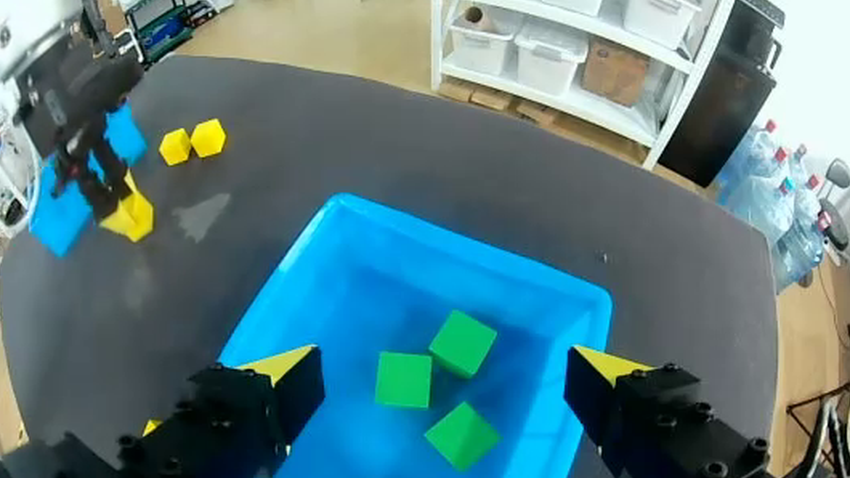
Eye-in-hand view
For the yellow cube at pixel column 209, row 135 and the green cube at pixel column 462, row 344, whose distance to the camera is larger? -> The yellow cube is more distant.
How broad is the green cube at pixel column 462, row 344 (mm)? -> It's about 29 mm across.
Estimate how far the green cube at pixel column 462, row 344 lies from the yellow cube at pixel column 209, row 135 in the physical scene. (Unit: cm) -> Just about 35.1 cm.
